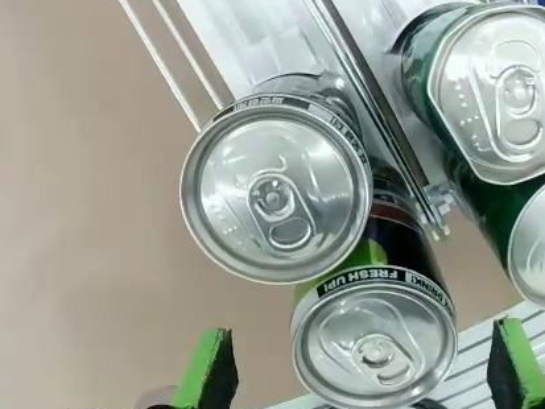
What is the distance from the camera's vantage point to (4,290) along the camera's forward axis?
13.80 inches

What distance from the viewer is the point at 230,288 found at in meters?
0.317

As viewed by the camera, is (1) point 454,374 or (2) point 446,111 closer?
(2) point 446,111

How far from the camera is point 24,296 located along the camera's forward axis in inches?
13.72

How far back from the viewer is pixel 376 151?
260 mm

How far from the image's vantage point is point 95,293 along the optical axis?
0.335 meters

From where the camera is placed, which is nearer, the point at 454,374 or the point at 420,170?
the point at 420,170

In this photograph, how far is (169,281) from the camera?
32.1 cm

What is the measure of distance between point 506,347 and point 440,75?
3.00 inches

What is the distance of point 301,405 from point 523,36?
0.509 m

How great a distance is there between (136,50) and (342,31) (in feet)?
0.400

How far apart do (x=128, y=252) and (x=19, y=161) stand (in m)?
0.103

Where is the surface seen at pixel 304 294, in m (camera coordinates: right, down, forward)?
(0.010, 0.029, 0.152)

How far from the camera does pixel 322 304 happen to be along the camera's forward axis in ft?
0.467

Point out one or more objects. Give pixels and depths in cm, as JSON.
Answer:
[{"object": "black can", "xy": [375, 350], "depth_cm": 14.5}]

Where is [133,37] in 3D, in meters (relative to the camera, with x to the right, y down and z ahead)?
(-0.083, -0.099, 0.266)

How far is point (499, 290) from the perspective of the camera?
0.293 m

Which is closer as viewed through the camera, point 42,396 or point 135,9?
point 135,9
